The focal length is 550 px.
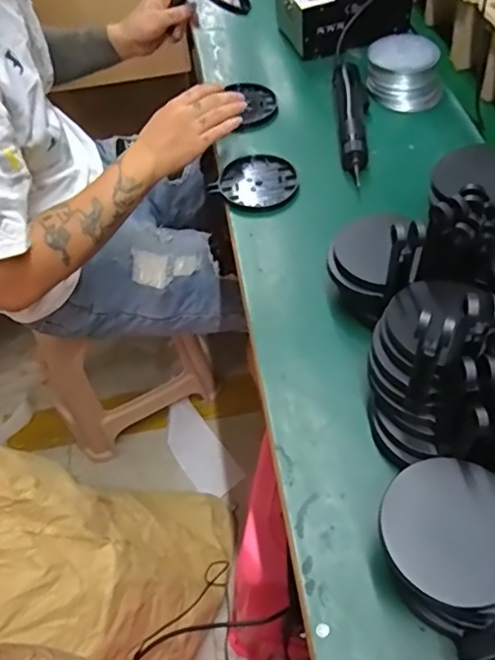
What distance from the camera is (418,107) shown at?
2.547ft

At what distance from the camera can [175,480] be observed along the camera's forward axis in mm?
1216

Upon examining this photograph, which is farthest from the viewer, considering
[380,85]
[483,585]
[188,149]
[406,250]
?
[380,85]

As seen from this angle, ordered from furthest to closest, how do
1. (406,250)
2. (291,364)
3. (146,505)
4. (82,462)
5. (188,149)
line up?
(82,462)
(146,505)
(188,149)
(291,364)
(406,250)

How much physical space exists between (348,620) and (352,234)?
0.351 metres

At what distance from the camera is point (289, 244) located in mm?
642

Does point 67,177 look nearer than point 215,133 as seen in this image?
No

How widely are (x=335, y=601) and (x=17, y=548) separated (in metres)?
0.500

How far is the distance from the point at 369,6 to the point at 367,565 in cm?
76.5

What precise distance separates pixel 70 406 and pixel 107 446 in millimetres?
146

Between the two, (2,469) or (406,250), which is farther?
(2,469)

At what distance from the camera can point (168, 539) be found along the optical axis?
1.034 m

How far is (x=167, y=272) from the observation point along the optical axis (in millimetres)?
825

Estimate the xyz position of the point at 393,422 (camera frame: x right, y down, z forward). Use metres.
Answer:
(0.126, 0.079, 0.471)

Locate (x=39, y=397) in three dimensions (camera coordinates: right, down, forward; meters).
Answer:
(-0.501, 0.164, 1.332)

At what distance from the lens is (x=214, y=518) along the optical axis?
1.146 metres

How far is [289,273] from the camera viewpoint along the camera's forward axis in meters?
0.619

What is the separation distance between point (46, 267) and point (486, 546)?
1.728 feet

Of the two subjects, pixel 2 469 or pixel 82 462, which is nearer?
pixel 2 469

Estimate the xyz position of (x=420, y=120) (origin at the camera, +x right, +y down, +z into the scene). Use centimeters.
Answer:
(23.7, -28.7, 74.6)

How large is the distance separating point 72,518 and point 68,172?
0.494 meters

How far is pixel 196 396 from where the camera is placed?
4.354 ft

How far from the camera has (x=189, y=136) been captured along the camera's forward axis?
2.253 feet
